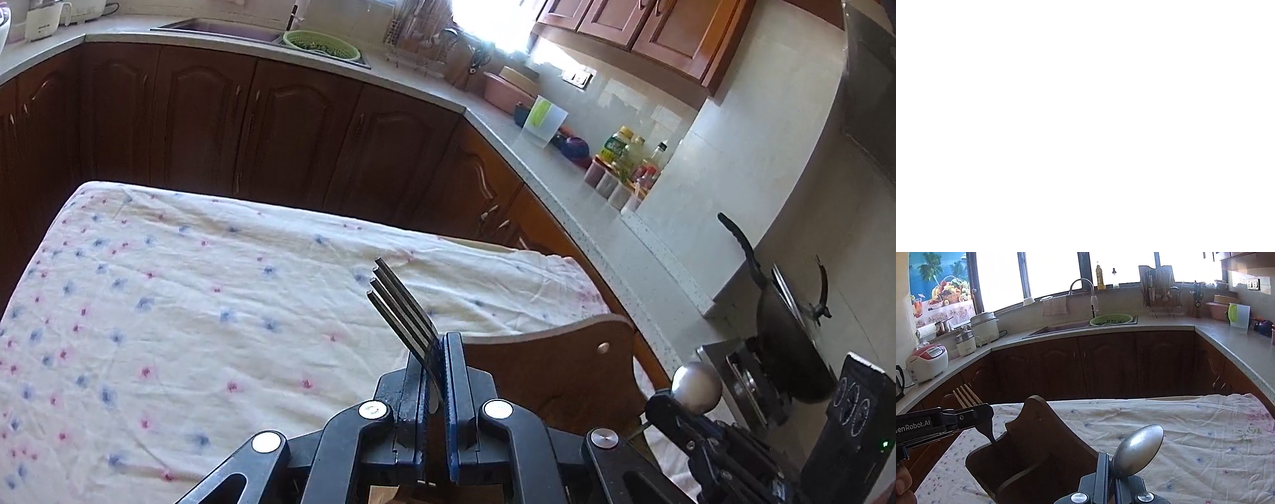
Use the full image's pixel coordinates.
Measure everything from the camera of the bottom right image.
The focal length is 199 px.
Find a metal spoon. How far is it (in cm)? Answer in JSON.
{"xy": [1138, 451], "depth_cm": 9.8}
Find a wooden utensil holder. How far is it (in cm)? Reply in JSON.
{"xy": [1039, 444], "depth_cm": 16.1}
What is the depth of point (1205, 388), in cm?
90.5
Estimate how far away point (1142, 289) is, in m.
1.24
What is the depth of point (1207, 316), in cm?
127.6
